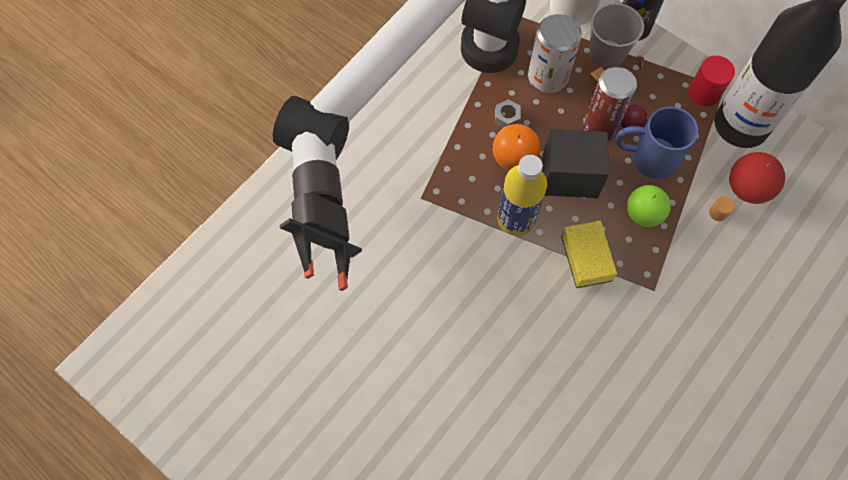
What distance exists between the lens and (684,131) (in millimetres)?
1190

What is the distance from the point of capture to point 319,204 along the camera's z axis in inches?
38.41

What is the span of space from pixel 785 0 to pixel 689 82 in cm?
42.9

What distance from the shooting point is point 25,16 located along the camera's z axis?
7.523 ft

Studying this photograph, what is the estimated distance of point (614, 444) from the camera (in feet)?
3.53

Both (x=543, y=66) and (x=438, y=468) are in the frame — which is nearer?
(x=438, y=468)

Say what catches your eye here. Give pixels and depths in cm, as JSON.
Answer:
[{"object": "bottle", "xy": [522, 196], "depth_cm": 107.0}]

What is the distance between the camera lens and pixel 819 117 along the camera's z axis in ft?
5.62

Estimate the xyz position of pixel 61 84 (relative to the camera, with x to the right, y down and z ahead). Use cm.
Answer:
(-100.4, -43.1, 220.6)

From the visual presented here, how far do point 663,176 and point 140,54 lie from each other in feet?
5.28

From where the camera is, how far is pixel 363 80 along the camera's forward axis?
105.6cm

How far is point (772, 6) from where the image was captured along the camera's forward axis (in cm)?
157.7

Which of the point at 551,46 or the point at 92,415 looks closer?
the point at 551,46

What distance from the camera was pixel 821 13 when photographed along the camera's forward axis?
0.99 metres

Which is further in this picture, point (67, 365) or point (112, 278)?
point (112, 278)

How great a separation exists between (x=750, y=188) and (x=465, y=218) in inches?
16.40

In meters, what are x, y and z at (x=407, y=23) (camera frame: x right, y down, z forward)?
(-0.022, -0.290, 1.067)

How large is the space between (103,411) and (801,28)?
3.447 ft
